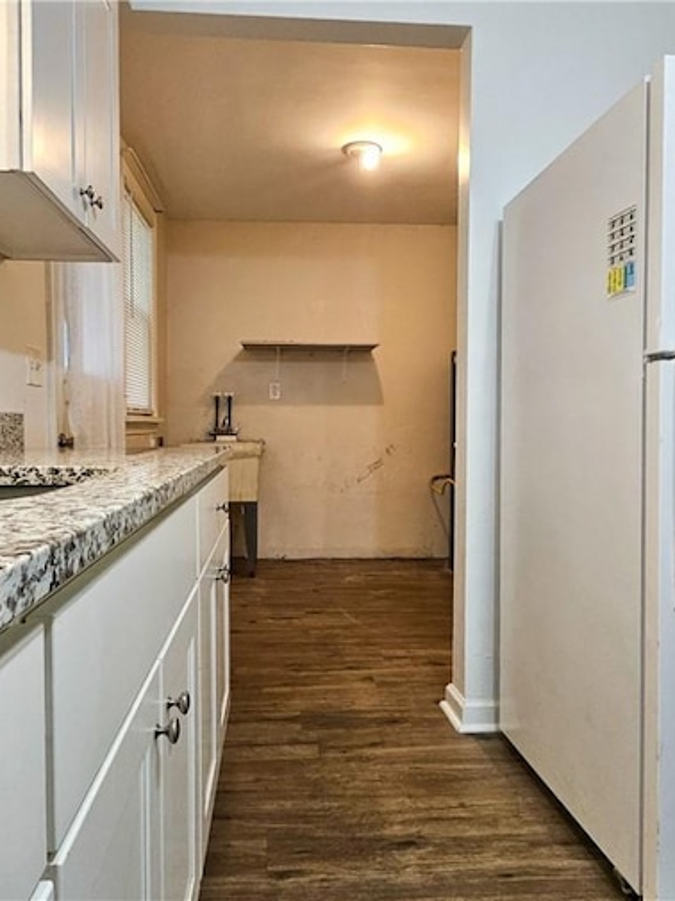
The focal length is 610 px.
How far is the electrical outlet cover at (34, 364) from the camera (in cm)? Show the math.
Edges: (35, 348), (34, 387)
Actual span ≈ 13.1 cm
Apparent span = sqrt((35 - 34)^2 + (387 - 348)^2) = 39 px
Depth = focal length * actual span / apparent span = 610 * 13.1 / 39 = 204.9 cm
